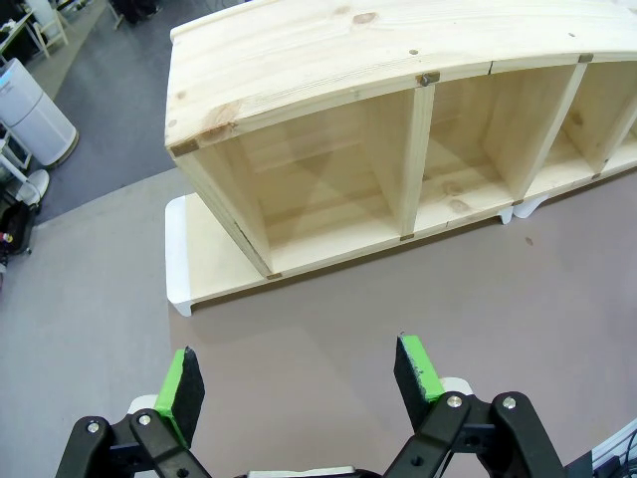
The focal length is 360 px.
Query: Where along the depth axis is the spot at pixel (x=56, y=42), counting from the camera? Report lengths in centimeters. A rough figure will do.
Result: Maybe 297 cm.
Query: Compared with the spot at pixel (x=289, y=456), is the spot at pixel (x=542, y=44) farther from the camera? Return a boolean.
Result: False
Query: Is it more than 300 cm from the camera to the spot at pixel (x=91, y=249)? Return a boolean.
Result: False
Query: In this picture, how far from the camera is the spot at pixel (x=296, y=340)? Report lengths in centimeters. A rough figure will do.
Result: Around 49 cm.
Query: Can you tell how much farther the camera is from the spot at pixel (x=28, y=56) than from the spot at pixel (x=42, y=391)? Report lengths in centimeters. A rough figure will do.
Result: Just about 171 cm.
